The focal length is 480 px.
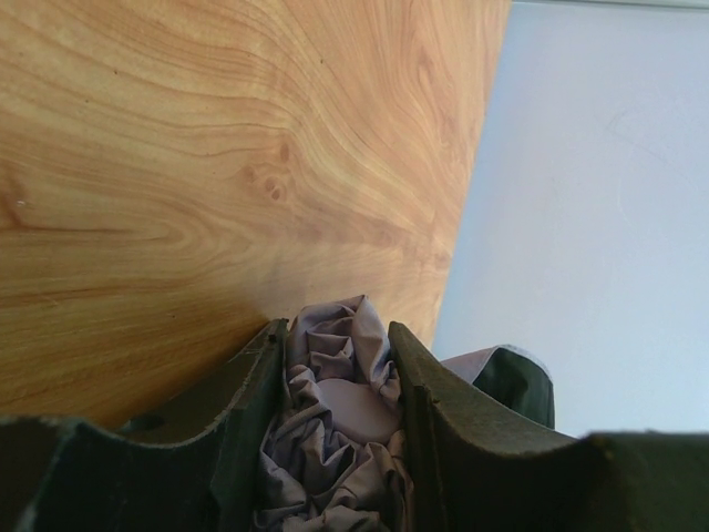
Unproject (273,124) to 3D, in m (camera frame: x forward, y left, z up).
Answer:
(0.118, 0.020, 0.035)

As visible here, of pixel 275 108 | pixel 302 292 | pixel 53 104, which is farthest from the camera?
pixel 302 292

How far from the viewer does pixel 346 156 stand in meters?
0.178

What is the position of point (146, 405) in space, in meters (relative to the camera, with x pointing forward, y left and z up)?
(0.094, 0.042, -0.028)

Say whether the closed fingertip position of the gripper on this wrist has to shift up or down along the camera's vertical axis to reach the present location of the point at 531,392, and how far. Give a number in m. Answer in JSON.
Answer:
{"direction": "down", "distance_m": 0.031}

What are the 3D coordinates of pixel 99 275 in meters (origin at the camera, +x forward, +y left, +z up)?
(0.075, 0.041, -0.002)

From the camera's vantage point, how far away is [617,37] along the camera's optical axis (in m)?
0.774

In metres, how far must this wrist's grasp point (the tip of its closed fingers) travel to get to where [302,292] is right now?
0.023

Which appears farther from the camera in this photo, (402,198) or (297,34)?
(402,198)

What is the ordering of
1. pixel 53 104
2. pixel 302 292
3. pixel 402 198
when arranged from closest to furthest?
pixel 53 104 < pixel 302 292 < pixel 402 198

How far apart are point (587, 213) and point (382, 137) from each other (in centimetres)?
67.3

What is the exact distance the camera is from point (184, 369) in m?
0.105

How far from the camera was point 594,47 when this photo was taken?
0.783 meters

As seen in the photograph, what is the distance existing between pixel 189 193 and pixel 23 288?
37 mm

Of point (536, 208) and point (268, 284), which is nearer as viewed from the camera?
point (268, 284)

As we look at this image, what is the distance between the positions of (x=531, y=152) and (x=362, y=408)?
0.785 m

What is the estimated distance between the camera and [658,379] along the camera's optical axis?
0.759 meters

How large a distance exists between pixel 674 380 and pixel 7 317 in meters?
0.897

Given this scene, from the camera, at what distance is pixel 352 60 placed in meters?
0.162

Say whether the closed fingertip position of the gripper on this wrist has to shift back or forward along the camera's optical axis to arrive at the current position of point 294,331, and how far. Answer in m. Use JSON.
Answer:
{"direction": "back", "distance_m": 0.019}

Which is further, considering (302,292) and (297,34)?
(302,292)

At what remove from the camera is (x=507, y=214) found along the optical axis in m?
0.816

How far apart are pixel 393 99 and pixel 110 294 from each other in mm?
175

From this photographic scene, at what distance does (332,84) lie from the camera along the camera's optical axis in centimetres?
15.0

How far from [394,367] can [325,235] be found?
68 millimetres

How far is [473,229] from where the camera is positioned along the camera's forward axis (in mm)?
830

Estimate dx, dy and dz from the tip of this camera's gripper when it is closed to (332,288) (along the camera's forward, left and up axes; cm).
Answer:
(4.9, 0.3, 1.0)
